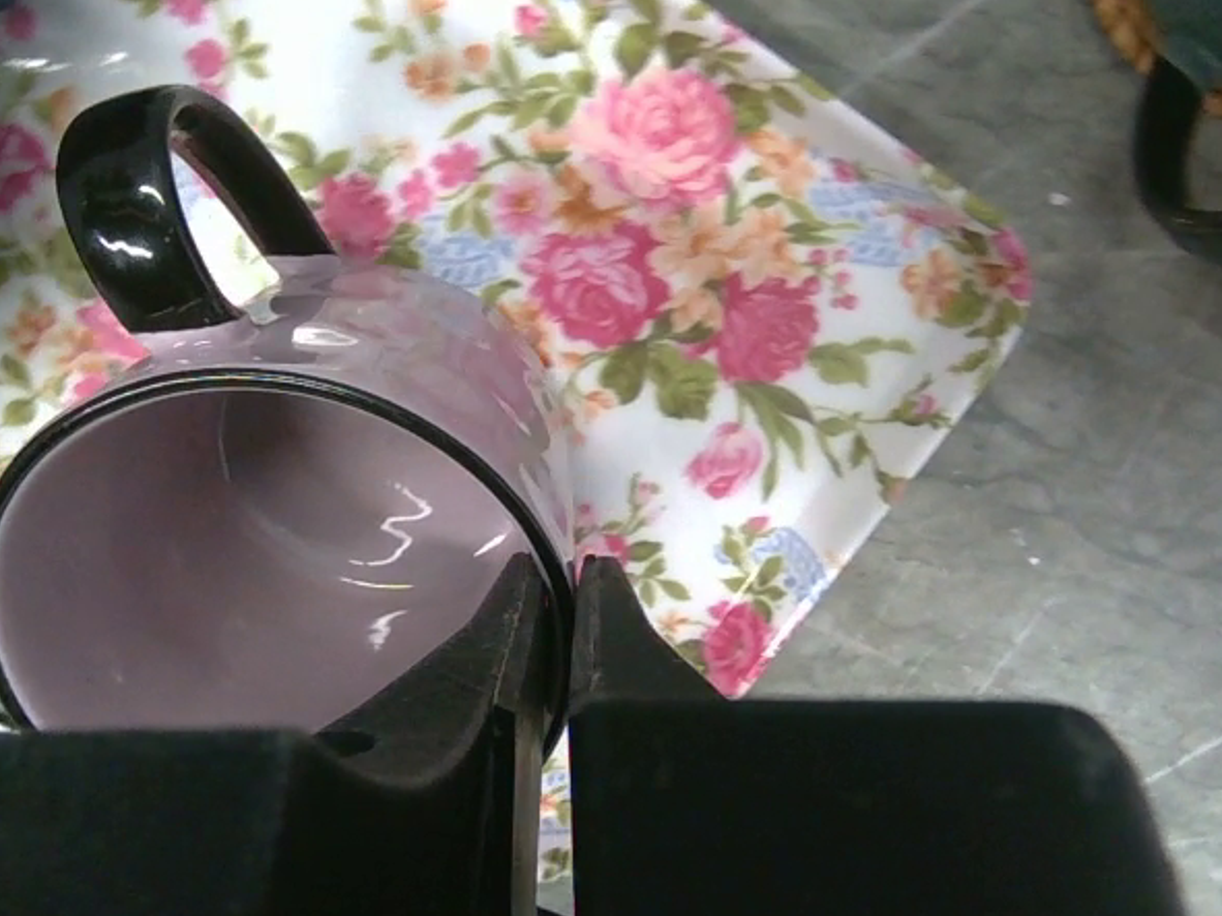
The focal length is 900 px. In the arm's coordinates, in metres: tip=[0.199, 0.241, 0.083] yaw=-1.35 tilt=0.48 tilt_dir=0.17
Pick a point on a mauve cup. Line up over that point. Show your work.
Mauve cup: pixel (257, 524)
Going straight down, the gripper lands at: (574, 423)
Offset right in the picture ≈ -0.063 m
Offset up in the picture ≈ -0.006 m
Picture right, in the arm's axes = (cos(yaw), sin(yaw)) = (cos(-1.35), sin(-1.35)) = (0.219, -0.976)
Picture up, in the arm's axes = (-sin(yaw), cos(yaw)) = (0.976, 0.219)
Move = offset right × picture right + offset up × picture up = -0.063 × (0.219, -0.976) + (-0.006) × (0.976, 0.219) = (-0.020, 0.060) m
New position = tip + move = (0.199, 0.241) + (-0.020, 0.060) = (0.179, 0.301) m
Distance to move = √((-0.020)² + 0.060²) = 0.063 m
Lined up before moving (within 0.02 m)? 0.063 ≥ 0.02, so no
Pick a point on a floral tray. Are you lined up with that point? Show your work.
Floral tray: pixel (536, 131)
Going straight down, the gripper lands at: (574, 423)
Offset right in the picture ≈ -0.007 m
Offset up in the picture ≈ 0.066 m
Picture right, in the arm's axes = (cos(yaw), sin(yaw)) = (cos(-1.35), sin(-1.35)) = (0.219, -0.976)
Picture up, in the arm's axes = (-sin(yaw), cos(yaw)) = (0.976, 0.219)
Move = offset right × picture right + offset up × picture up = -0.007 × (0.219, -0.976) + 0.066 × (0.976, 0.219) = (0.063, 0.021) m
New position = tip + move = (0.199, 0.241) + (0.063, 0.021) = (0.262, 0.262) m
Distance to move = √(0.063² + 0.021²) = 0.066 m
Lined up (within 0.02 m)? 0.066 ≥ 0.02, so no
